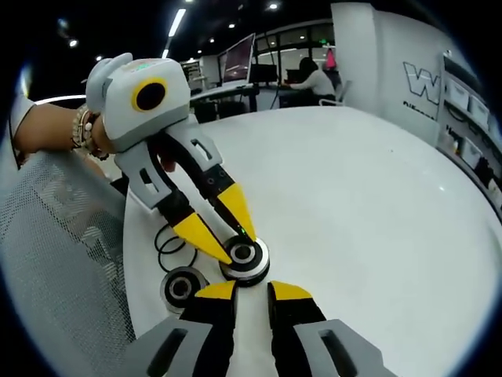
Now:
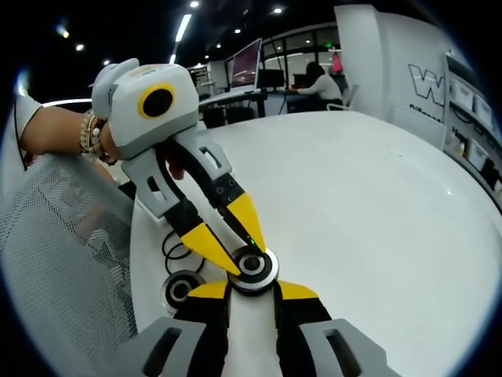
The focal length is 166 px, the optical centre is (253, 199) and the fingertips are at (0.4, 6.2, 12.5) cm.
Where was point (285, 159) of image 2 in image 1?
[277, 153]
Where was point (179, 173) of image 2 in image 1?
[170, 165]
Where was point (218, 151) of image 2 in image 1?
[209, 143]
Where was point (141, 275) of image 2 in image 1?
[135, 270]
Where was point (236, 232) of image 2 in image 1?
[227, 221]
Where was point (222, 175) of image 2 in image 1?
[212, 166]
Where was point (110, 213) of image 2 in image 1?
[103, 210]
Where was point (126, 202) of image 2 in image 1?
[118, 198]
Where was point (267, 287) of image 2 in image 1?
[258, 276]
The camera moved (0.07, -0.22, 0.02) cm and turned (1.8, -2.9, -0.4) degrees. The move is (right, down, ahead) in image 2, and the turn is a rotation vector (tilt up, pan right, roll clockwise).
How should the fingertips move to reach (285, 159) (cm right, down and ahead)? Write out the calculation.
Match in image 1: (277, 153)
Lens distortion: small
Without the rotation = (277, 153) rotated by (-1.8, 2.9, 0.4) degrees = (286, 158)
Shift in x = 286 - 285 = 1 px, too small to triangulate
Estimated depth: about 29.3 cm
Right of the camera: about 5.9 cm
Down from the camera: about -7.3 cm
Offset = (right, down, depth) - fingertips = (5.9, -7.3, 29.3) - (0.4, 6.2, 12.5) = (5.5, -13.5, 16.8) cm
If I closed now, would that point be between the fingertips? no
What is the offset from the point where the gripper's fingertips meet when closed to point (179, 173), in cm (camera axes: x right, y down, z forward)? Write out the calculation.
Match in image 1: (170, 165)
Lens distortion: small
Without the rotation = (170, 165) rotated by (-1.8, 2.9, 0.4) degrees = (181, 171)
Shift in x = 181 - 179 = 2 px, too small to triangulate
Estimated depth: about 16.0 cm
Right of the camera: about -7.8 cm
Down from the camera: about -2.8 cm
Offset = (right, down, depth) - fingertips = (-7.8, -2.8, 16.0) - (0.4, 6.2, 12.5) = (-8.2, -9.0, 3.5) cm
If I closed now, would that point be between the fingertips? no
